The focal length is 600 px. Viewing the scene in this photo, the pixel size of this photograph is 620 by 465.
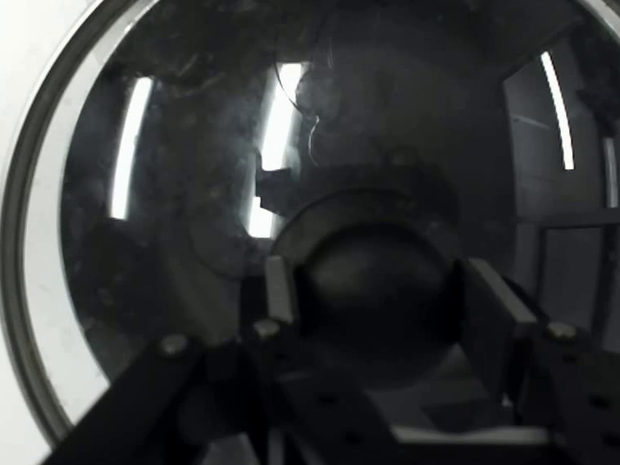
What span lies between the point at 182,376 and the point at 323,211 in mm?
79

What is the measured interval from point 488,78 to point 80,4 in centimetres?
25.8

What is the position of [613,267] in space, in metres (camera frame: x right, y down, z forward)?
(0.101, 0.012, 0.210)

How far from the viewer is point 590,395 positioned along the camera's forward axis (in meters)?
0.10

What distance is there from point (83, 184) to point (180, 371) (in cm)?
12.2

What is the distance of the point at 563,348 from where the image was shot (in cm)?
12.5

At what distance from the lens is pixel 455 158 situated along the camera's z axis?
208 millimetres

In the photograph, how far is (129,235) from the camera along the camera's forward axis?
209 millimetres

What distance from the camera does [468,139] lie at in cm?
20.7

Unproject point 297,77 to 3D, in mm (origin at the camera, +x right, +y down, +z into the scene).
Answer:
(-5, -53, 204)

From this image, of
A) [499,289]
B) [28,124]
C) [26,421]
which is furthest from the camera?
[26,421]

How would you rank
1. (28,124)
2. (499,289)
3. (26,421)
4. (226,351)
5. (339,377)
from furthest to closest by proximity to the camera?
(26,421) > (28,124) > (499,289) > (226,351) > (339,377)

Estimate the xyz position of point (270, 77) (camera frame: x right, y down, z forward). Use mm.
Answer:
(-14, -53, 204)

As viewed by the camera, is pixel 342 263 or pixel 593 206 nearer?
pixel 342 263

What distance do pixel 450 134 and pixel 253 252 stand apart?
7.8 cm

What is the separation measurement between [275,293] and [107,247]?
0.301ft

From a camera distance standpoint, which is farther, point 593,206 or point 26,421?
point 26,421

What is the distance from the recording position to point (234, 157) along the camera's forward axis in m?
0.20

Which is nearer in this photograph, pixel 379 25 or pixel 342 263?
pixel 342 263

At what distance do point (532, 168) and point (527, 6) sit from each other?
0.05 metres

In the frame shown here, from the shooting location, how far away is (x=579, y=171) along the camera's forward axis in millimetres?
207

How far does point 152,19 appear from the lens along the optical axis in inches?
7.92

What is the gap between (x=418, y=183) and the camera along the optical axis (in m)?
0.21
